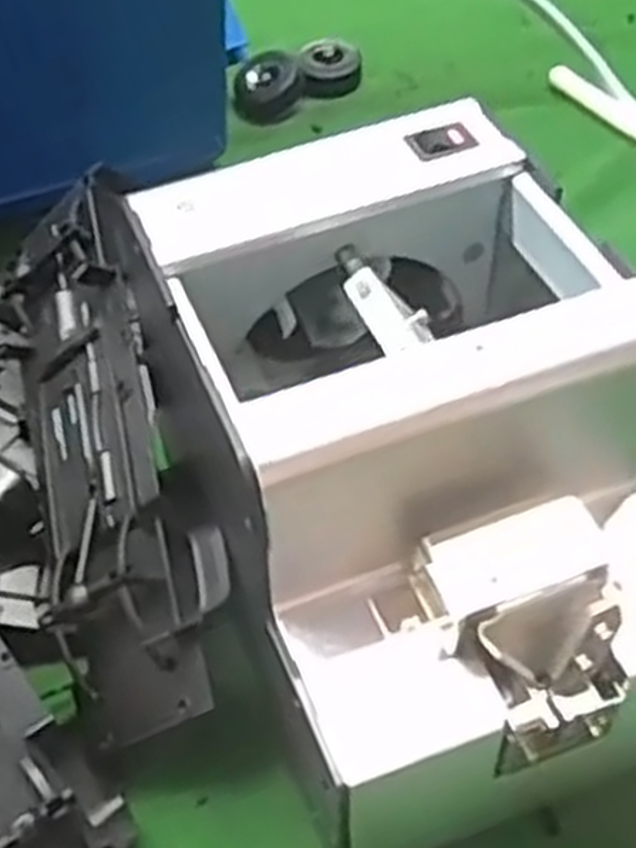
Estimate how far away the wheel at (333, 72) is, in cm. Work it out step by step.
Edge pixels: (298, 68), (362, 68)
Real size ≈ 3.6 cm
Apparent size = 362 − 298 = 64 px
Focal length ≈ 1110 px
Distance = focal length × real size ÷ apparent size = 1110 × 3.6 ÷ 64 = 62.4 cm
